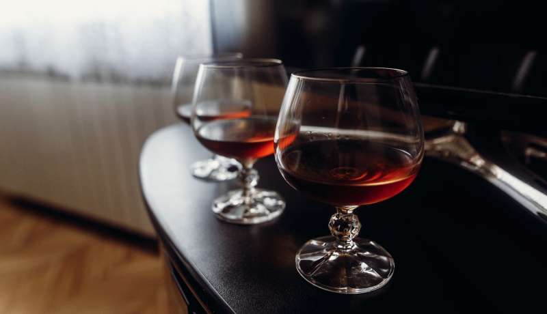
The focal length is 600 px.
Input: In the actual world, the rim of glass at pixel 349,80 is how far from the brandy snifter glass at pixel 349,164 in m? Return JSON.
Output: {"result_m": 0.057}
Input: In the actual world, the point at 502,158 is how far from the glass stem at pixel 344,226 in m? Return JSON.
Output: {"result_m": 0.145}
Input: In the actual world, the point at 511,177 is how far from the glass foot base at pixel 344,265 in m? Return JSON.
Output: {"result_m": 0.137}
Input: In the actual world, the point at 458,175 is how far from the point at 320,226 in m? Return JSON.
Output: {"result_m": 0.119}
